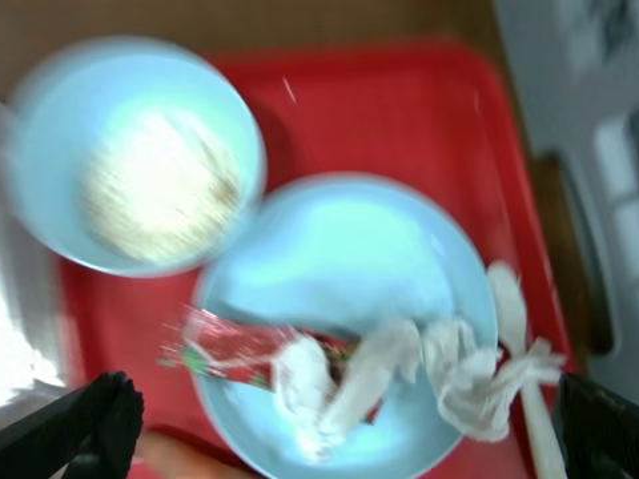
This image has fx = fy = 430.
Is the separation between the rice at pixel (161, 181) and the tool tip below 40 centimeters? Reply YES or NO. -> YES
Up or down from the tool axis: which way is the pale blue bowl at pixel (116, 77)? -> up
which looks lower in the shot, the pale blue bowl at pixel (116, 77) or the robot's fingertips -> the robot's fingertips
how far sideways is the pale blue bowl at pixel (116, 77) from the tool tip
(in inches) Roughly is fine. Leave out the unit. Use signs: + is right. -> -5
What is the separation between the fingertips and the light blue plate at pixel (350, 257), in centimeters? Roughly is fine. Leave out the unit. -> 19
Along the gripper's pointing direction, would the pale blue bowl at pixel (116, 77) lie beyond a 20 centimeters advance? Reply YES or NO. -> NO
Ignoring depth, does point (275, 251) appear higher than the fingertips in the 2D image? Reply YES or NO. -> YES
